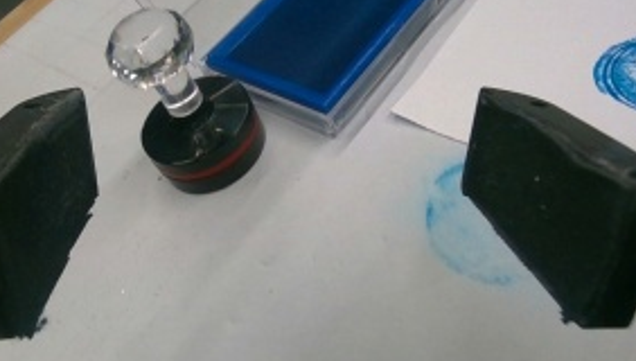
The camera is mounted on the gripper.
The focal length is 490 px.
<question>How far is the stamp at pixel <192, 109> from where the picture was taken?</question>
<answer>199 mm</answer>
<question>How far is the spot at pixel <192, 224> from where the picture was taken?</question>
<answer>206 mm</answer>
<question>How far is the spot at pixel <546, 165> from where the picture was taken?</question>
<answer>87 mm</answer>
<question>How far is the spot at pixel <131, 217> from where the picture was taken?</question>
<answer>216 mm</answer>
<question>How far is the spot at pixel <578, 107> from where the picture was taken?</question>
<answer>191 mm</answer>
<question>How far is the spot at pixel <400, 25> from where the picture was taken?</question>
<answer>222 mm</answer>
